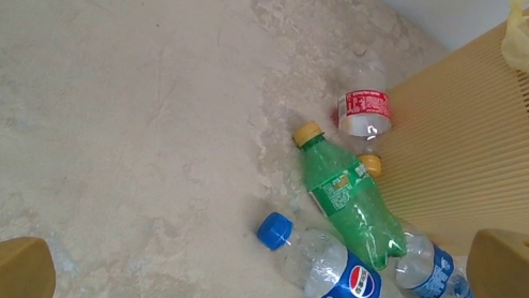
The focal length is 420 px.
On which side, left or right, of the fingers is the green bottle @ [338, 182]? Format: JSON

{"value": "right"}

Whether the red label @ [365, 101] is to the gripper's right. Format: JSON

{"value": true}

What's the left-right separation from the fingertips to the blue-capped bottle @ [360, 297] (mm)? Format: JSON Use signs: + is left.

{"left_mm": -91}

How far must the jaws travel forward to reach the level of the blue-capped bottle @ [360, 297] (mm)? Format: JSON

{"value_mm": 179}

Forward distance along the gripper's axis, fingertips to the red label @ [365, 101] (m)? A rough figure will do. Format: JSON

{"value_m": 0.36}

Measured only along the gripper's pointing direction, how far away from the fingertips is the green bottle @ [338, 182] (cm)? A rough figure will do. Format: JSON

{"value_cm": 27}

